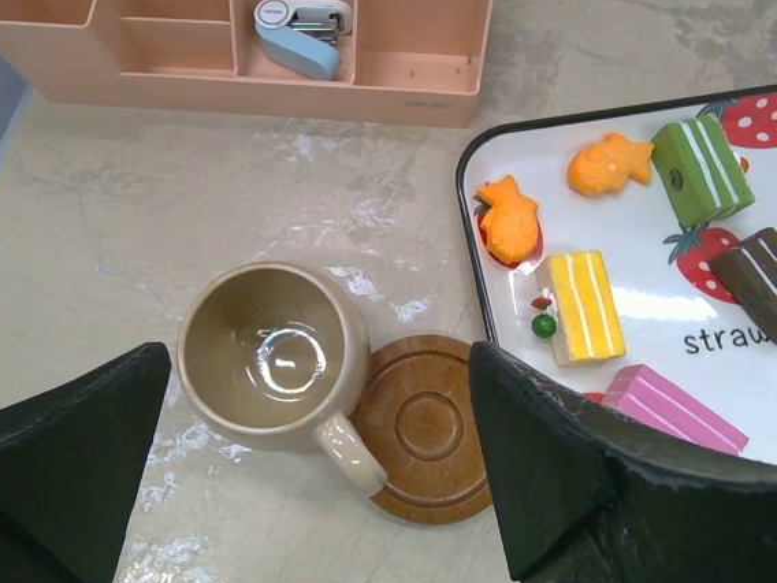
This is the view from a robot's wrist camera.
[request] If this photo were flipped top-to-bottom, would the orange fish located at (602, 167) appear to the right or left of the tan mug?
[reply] right
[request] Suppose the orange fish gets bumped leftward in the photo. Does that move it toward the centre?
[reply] yes
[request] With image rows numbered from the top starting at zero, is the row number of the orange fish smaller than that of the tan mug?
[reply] yes
